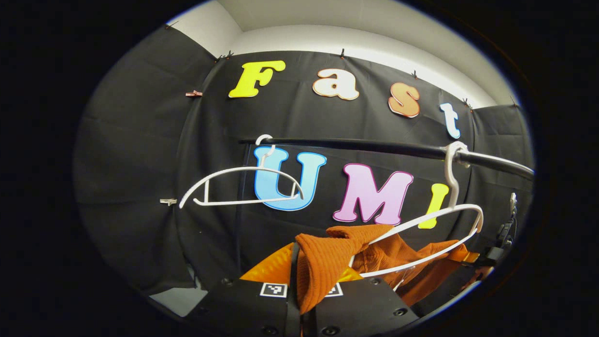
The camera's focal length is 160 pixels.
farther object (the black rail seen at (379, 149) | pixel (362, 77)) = pixel (362, 77)
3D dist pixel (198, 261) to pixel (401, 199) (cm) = 132
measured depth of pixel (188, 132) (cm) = 69
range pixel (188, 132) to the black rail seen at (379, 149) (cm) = 93
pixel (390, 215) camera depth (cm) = 59
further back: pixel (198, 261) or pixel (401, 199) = pixel (198, 261)
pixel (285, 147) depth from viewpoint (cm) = 68
